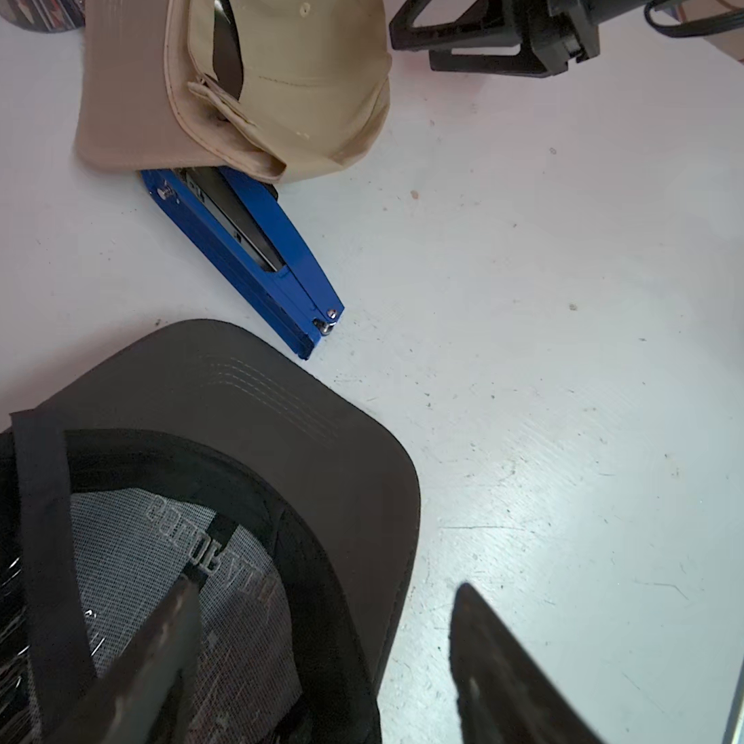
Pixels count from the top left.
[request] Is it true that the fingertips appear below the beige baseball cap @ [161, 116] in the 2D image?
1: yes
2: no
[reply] 1
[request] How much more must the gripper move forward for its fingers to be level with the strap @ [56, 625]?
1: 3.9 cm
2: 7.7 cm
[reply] 1
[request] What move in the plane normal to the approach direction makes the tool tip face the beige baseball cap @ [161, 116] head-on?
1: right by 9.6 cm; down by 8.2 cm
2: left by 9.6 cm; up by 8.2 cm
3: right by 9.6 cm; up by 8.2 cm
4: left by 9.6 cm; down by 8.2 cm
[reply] 2
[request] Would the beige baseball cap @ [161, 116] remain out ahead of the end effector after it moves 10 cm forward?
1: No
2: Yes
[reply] 2
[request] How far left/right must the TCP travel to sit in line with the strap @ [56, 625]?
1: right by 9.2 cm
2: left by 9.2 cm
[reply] 2
